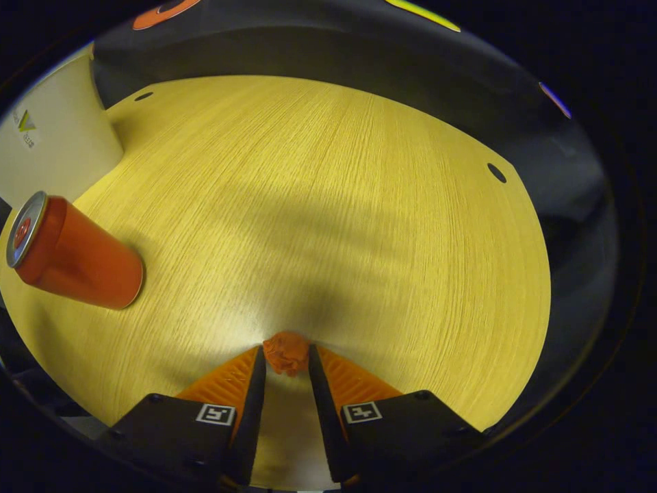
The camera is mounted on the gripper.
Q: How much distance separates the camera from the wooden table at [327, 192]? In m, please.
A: 0.199
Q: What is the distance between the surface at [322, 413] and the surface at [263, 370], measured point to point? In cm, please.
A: 5.2
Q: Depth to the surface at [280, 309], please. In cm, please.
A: 14.6
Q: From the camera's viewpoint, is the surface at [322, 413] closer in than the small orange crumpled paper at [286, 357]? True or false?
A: true
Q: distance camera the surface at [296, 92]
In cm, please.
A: 29.6
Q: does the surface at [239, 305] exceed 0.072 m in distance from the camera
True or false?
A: true
